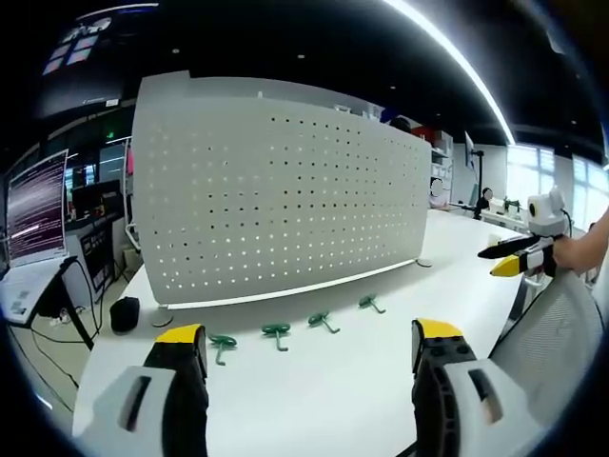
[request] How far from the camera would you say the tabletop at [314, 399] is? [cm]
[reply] Approximately 17.4 cm.
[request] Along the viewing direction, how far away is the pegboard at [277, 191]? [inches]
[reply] Approximately 13.4 in.
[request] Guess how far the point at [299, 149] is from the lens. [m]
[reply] Approximately 0.334 m.
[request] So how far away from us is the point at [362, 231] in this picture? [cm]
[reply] Approximately 44.2 cm.
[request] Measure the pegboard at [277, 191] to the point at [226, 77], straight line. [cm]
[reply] Approximately 299.0 cm.
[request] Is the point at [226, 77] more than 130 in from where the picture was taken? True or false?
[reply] False.
